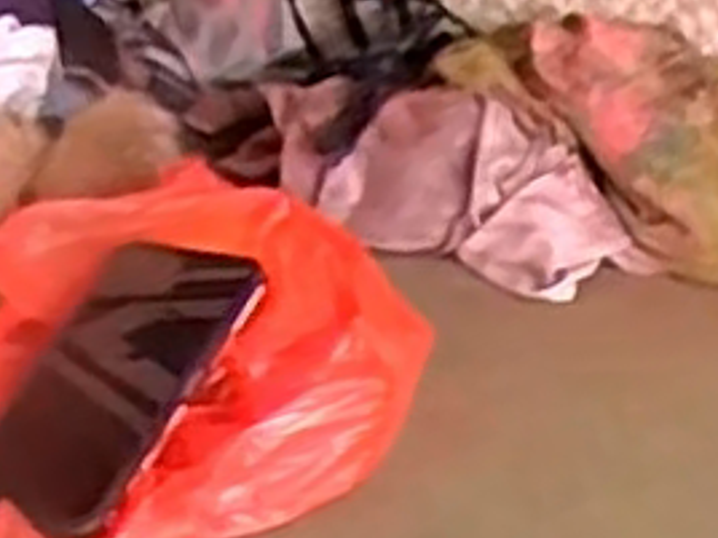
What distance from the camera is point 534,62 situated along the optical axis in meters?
0.940

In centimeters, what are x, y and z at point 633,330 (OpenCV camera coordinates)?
(14.3, 3.2, 84.0)

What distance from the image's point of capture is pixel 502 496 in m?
0.712

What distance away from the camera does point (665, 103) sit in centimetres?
90.6

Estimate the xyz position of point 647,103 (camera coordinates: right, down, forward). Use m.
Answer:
(0.161, -0.093, 0.907)

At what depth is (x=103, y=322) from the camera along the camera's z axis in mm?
782

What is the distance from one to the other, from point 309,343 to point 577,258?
0.627 ft

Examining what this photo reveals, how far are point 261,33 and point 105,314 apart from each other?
323 millimetres

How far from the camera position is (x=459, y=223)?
2.867ft

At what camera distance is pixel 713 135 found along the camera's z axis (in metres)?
0.874

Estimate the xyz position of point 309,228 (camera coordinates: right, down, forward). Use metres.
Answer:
(-0.023, -0.019, 0.792)

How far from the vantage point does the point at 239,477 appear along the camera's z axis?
0.680 m

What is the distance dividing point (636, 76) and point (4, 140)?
1.155 ft

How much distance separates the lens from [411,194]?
868mm

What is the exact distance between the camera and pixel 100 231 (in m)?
0.802

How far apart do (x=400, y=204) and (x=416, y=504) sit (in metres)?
0.210

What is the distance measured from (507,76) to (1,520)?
413mm

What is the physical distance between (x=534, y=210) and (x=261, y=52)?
0.899ft
